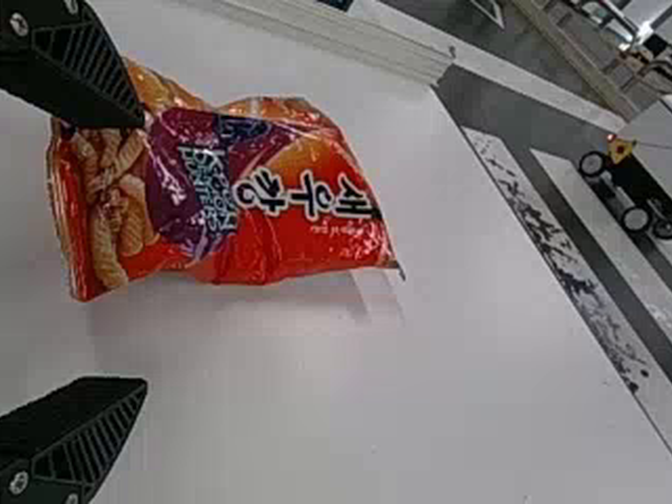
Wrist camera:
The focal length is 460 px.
Q: Nearer to camera: point column 129, row 469, or point column 599, row 93?
A: Point column 129, row 469
Q: How far away from the viewer does point column 649, row 353 sit? Measure in m.
A: Approximately 2.30m
Q: So how far away from us is point column 343, row 425 in this picture? Measure in m.
A: Approximately 0.26m
Q: how far is it point column 343, row 425 to point column 622, row 320
Measure in m.
A: Approximately 2.56m
Q: point column 517, row 124 or point column 622, row 320 nearer to camera
A: Point column 622, row 320
Q: the depth at point column 607, row 320? Measure in m.
A: Approximately 2.28m
Q: How far is it from point column 649, row 353 over to point column 517, row 124? Measure in m.
A: Approximately 1.81m
